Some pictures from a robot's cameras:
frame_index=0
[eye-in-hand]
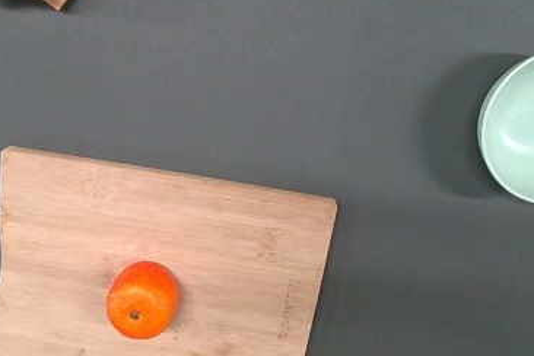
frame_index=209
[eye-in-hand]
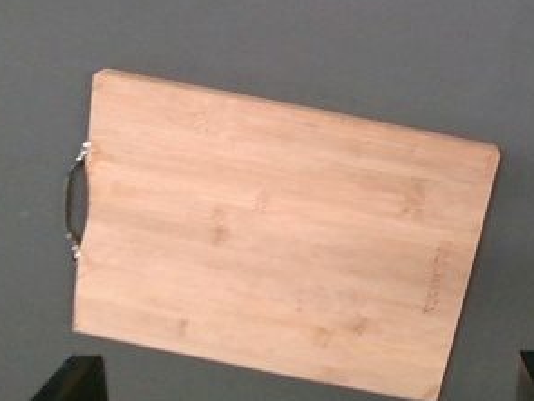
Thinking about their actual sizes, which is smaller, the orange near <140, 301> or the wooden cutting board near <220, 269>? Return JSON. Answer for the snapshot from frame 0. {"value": "orange"}
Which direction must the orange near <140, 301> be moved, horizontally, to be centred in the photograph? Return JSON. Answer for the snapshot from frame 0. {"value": "right"}
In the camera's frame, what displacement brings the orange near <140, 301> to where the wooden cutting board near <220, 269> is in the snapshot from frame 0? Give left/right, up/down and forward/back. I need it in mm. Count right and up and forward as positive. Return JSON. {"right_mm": 75, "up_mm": 23, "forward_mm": 46}
